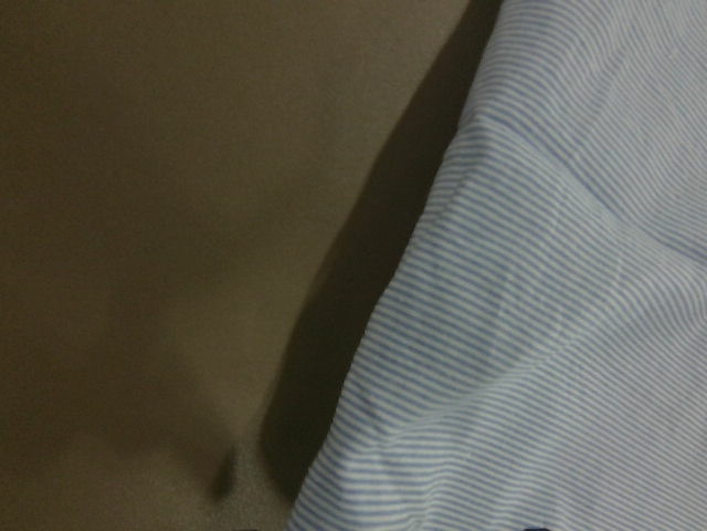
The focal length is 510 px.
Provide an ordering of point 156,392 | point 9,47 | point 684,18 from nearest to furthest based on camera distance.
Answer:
point 9,47 < point 156,392 < point 684,18

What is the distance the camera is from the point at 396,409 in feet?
0.485

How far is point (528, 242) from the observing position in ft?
0.513

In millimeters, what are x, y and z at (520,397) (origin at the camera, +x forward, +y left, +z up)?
(177, -58, -45)

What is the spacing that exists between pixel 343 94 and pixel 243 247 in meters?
0.057

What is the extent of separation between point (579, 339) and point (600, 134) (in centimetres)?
7.0

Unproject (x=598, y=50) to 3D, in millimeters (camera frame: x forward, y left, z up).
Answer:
(171, -81, 73)

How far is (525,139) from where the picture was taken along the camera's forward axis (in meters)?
0.158

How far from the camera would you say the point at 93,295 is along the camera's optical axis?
139 millimetres

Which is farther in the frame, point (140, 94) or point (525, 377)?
point (525, 377)

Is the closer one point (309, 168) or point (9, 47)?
point (9, 47)

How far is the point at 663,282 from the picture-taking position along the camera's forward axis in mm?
189

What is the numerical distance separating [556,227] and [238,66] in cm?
10.7

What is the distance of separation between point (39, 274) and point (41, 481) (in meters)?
0.057

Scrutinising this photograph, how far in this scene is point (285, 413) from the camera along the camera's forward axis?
0.539 feet

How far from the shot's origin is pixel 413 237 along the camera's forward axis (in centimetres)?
15.5

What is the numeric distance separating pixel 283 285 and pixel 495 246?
6.5 cm

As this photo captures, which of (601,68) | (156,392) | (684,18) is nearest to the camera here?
(156,392)

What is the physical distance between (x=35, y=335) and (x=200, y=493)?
0.067m

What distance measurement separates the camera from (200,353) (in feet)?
0.498

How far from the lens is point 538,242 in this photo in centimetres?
15.8

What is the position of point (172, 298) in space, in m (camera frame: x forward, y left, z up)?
(0.147, 0.052, -0.008)

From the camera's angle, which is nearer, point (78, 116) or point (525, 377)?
point (78, 116)
